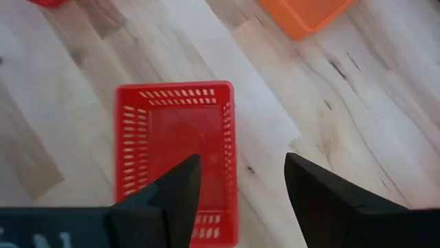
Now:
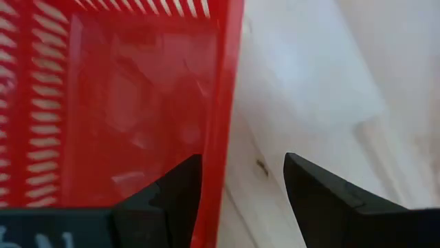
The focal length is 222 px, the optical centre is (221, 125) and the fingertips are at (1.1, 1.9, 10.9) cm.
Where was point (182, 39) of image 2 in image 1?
[206, 114]
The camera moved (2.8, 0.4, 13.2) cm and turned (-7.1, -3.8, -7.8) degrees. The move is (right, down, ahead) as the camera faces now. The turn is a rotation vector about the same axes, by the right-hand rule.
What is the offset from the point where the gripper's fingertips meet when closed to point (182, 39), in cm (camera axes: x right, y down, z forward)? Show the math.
Match in image 1: (206, 114)
Lens distortion: small
With the camera's turn undone = (206, 114) rotated by (7.1, 3.8, 7.8) degrees = (224, 85)
Shift in y = 85 - 39 = 46 px
Pixels from centre = 85 - 125 = -40 px
Depth = (focal length × move down - pixels from centre × move ahead) / shift = (222 × 0.4 - (-40) × 13.2) / 46 = (88.8 - (-528)) / 46 = 616.8 / 46 = 13.4 cm
Right of the camera = (x - centre x) × depth / focal length = (182 - 221) × 13.4 / 222 = -2.4 cm
Down from the camera = (y - centre y) × depth / focal length = (39 - 125) × 13.4 / 222 = -5.2 cm
Offset = (right, down, depth) - fingertips = (-2.4, -5.2, 13.4) - (1.1, 1.9, 10.9) = (-3.5, -7.1, 2.5) cm
Would the fingertips close on that exact spot? no
